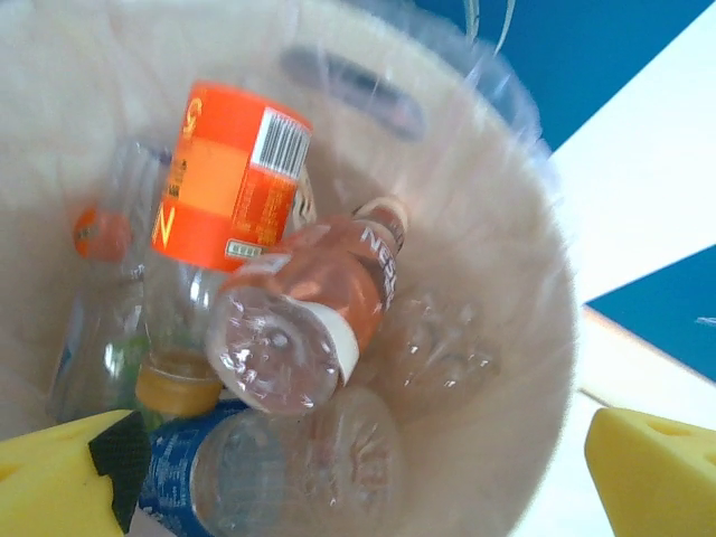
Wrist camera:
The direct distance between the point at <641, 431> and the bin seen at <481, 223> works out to 18.6 cm.
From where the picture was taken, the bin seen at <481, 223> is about 25.3 cm away.
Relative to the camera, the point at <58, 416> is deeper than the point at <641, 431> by 14.6 cm.
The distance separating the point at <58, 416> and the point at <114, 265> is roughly 8.2 cm.
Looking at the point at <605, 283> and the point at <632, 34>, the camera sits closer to the point at <632, 34>.
